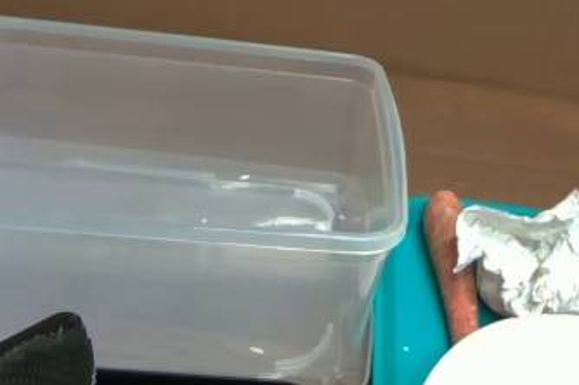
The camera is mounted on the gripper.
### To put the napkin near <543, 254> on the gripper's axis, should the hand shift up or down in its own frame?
down

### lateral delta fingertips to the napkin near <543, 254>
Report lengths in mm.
102 millimeters right

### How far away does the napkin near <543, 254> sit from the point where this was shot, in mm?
315 millimeters

